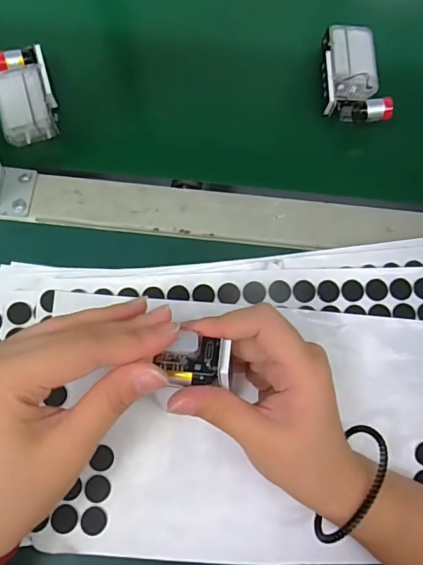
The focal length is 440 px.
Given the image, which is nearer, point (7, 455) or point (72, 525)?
point (7, 455)

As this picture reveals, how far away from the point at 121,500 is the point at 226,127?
711 mm

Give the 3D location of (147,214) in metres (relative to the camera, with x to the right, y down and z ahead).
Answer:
(-0.048, -0.051, 0.337)

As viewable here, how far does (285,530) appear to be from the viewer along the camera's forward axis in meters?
0.256

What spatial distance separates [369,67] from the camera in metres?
0.369

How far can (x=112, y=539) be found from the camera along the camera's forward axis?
0.255m

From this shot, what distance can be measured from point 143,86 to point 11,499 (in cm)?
75.8

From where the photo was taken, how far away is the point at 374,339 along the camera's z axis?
0.960 ft

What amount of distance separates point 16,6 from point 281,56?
43.4 cm

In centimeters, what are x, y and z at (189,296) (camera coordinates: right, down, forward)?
(-1.5, 0.9, 29.5)

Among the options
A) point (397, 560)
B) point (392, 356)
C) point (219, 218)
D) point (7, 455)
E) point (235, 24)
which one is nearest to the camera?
point (7, 455)

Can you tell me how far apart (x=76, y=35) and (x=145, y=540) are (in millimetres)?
761

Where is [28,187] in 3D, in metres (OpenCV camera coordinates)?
(-0.140, -0.073, 0.337)

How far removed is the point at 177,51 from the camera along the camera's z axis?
0.765 m

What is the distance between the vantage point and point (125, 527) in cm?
25.7

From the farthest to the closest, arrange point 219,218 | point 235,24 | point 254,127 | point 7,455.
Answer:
1. point 254,127
2. point 235,24
3. point 219,218
4. point 7,455

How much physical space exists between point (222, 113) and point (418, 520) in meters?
0.731

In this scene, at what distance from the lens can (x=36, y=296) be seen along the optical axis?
29.1 centimetres

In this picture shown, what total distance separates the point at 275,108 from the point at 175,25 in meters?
0.218

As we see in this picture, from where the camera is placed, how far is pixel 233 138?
0.842 metres

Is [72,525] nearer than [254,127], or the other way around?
[72,525]

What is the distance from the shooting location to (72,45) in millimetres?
742

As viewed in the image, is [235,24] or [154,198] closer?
[154,198]
